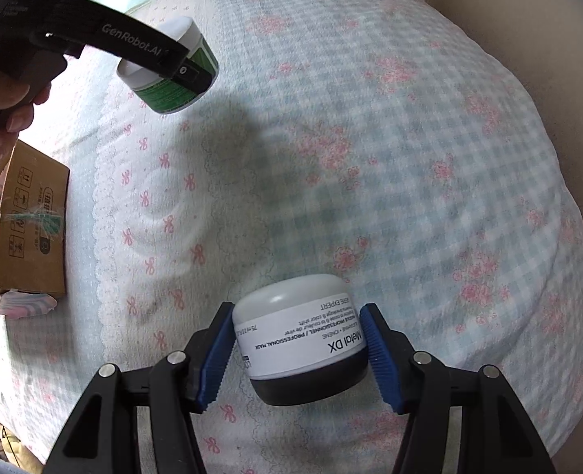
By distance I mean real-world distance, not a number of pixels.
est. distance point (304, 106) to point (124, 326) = 24.0 cm
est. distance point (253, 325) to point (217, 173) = 13.5 cm
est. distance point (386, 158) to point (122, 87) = 32.8 cm
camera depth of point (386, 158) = 16.7 cm
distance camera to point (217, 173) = 18.6 cm
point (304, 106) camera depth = 18.5 cm
